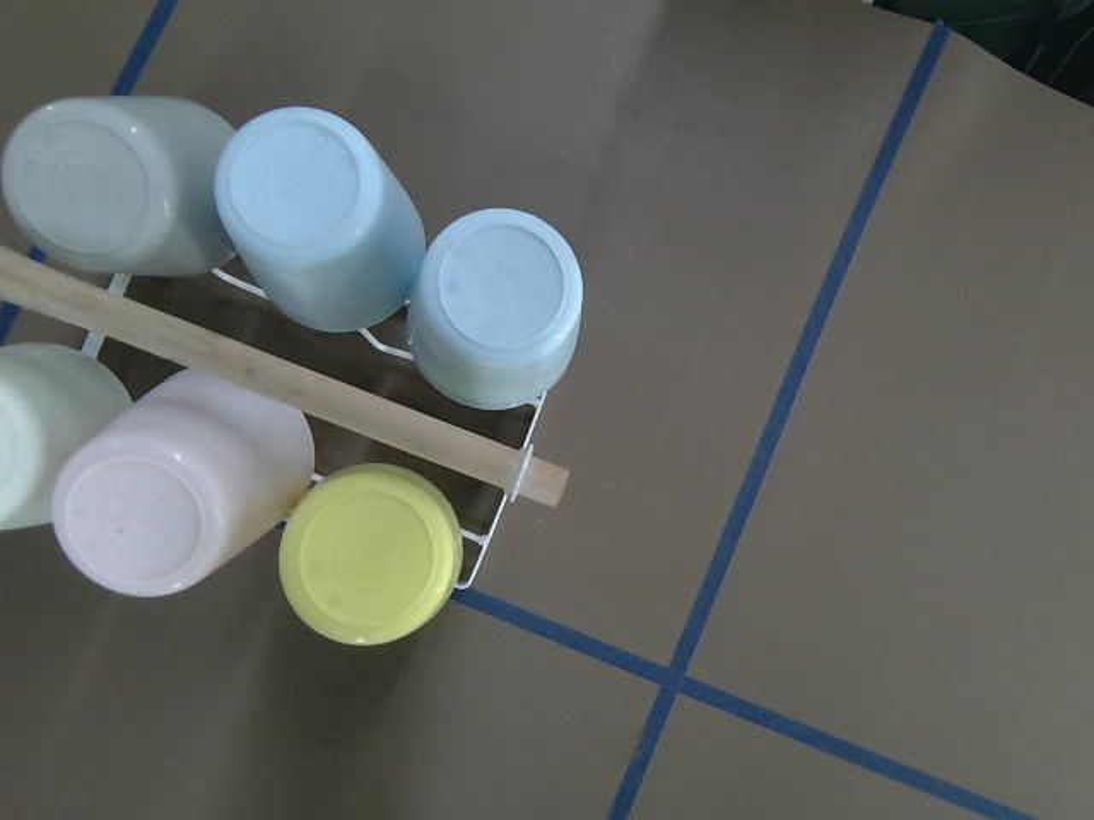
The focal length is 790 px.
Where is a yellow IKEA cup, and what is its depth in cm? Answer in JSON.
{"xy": [370, 542], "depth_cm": 26.2}
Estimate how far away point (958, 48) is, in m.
0.454
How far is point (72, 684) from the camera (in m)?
0.402
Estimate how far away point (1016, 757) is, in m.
0.435
